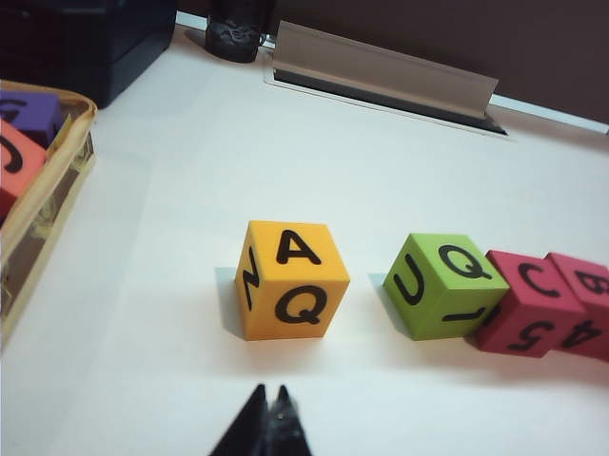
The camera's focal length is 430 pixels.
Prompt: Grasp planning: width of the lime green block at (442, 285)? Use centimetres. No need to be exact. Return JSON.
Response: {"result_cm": 7}

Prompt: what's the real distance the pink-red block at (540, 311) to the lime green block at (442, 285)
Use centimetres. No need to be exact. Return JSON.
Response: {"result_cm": 7}

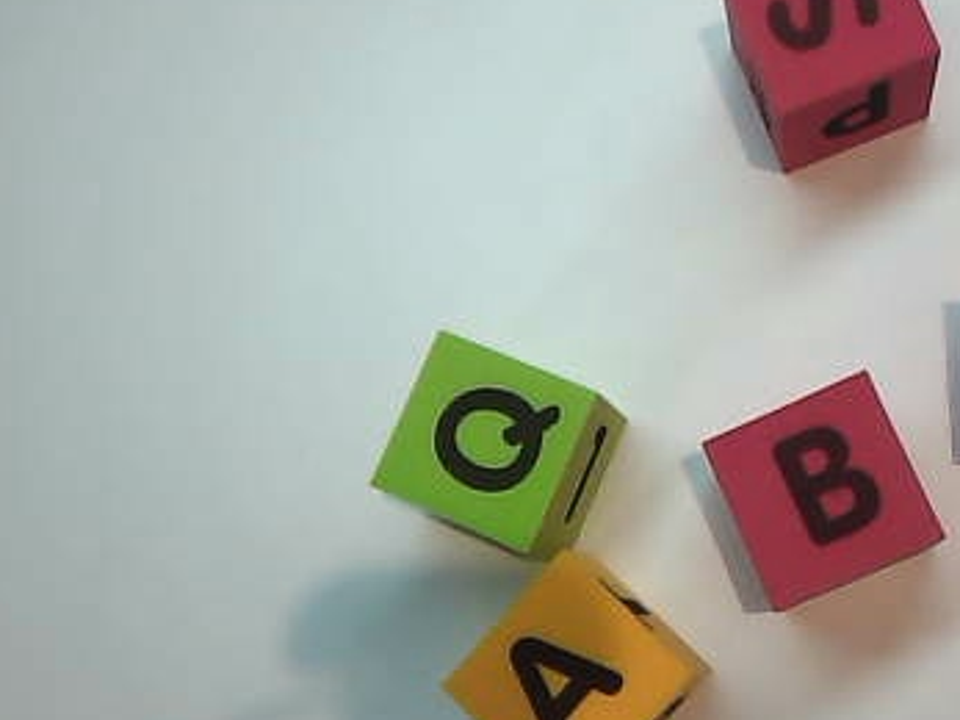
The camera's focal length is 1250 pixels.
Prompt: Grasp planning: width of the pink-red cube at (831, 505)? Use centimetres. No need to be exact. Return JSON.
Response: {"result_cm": 5}

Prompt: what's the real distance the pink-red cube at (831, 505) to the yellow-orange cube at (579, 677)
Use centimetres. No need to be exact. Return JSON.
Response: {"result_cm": 8}

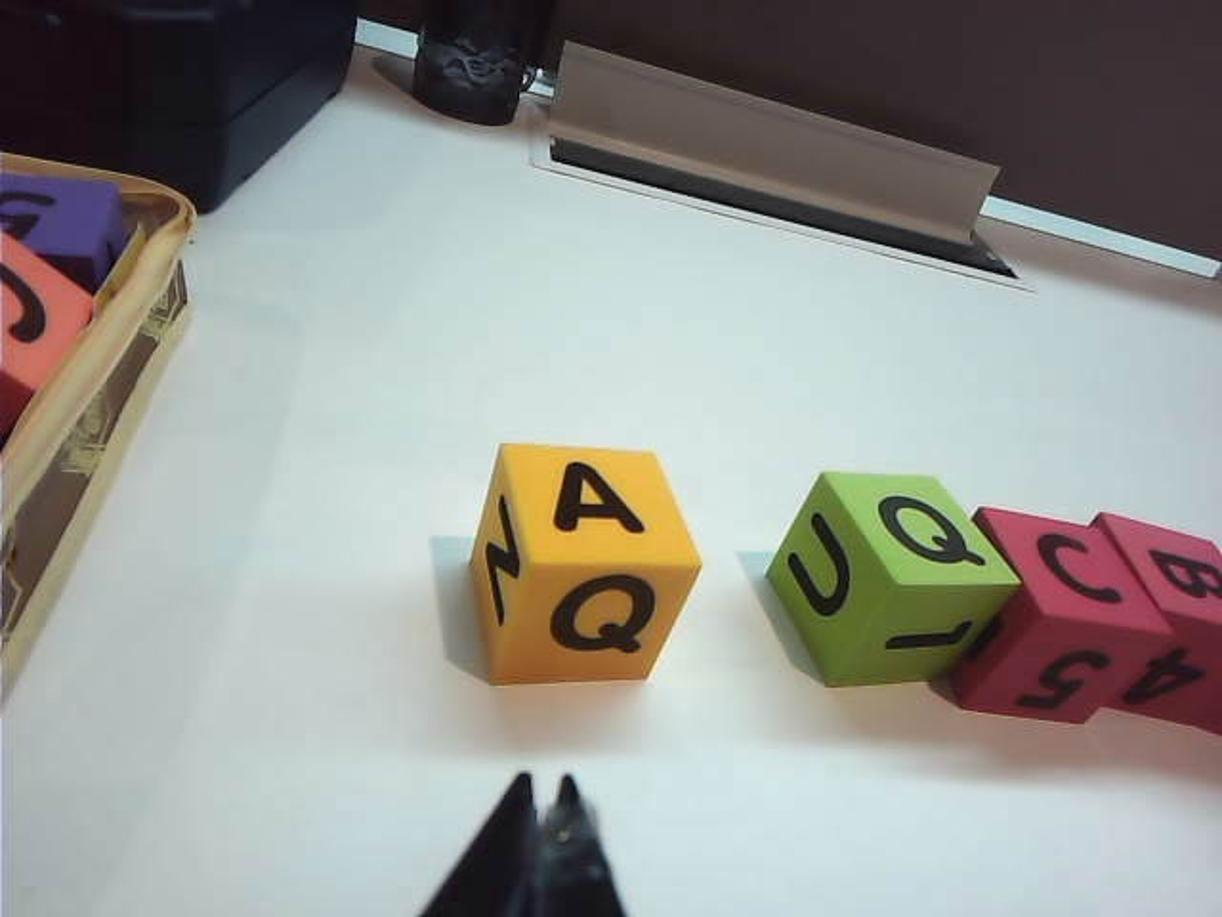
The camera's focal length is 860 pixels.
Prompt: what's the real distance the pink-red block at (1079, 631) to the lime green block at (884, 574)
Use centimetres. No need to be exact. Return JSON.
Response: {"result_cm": 7}

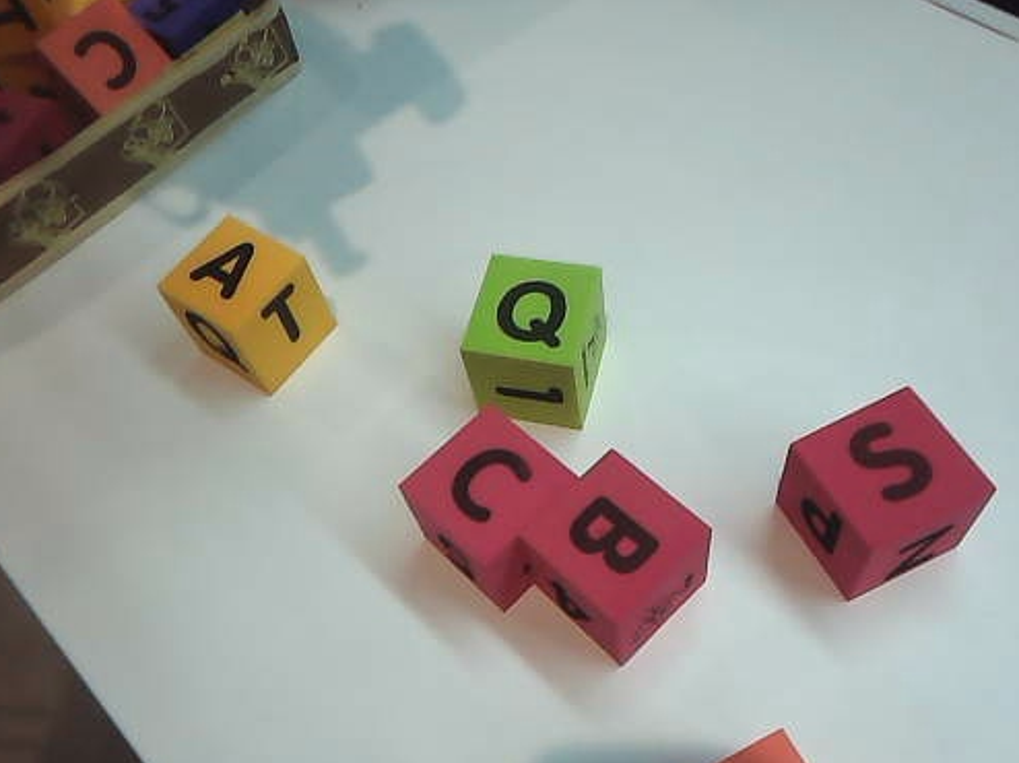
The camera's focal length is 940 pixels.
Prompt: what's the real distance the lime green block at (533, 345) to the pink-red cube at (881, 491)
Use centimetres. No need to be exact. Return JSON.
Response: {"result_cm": 15}

